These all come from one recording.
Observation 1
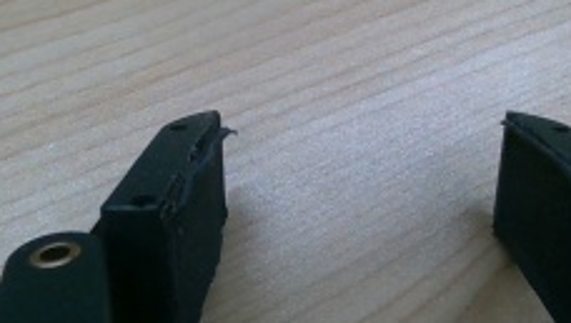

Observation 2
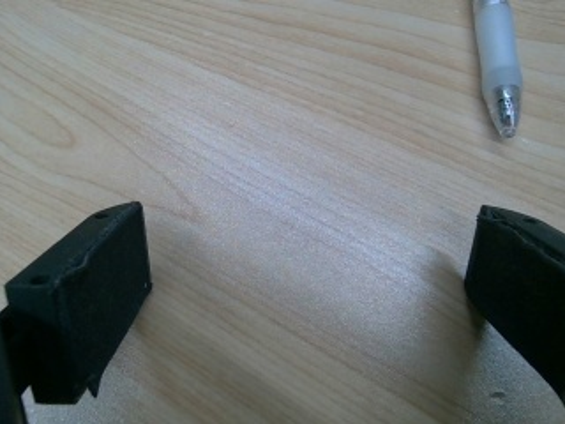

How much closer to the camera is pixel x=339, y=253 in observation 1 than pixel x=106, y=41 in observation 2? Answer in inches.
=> 1.2 inches.
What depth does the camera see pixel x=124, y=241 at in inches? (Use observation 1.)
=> About 2.7 inches.
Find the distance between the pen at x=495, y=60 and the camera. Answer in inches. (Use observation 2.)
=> About 5.0 inches.
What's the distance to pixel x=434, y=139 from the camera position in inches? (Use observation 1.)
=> About 4.6 inches.
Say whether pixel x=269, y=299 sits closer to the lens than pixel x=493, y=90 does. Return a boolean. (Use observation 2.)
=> True
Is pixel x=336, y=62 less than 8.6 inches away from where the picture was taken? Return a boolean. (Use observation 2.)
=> True
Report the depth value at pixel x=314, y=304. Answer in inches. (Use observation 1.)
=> About 4.1 inches.
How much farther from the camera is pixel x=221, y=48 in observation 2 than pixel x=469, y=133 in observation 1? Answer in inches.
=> 0.8 inches.
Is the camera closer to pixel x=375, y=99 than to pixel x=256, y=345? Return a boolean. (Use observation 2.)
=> False
